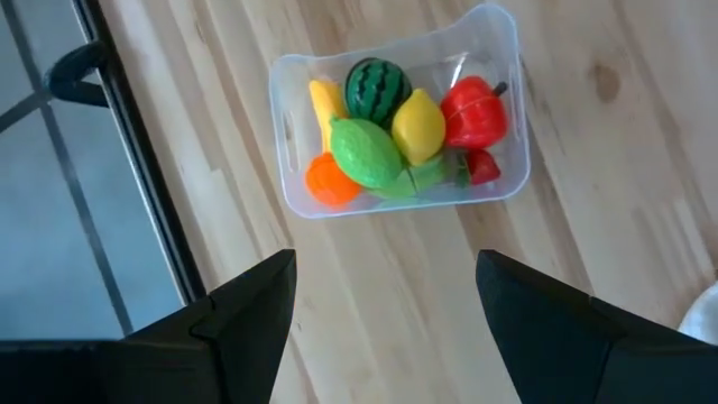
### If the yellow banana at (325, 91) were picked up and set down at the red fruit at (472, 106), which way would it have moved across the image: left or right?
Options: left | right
right

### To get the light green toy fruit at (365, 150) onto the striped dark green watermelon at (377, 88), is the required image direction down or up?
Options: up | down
up

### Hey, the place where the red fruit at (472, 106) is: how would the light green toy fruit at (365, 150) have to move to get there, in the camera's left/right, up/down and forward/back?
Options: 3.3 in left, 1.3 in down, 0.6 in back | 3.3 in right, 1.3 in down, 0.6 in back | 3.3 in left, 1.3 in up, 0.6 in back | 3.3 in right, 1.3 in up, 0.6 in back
3.3 in right, 1.3 in up, 0.6 in back

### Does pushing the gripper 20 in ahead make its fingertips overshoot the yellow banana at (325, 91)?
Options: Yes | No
Yes

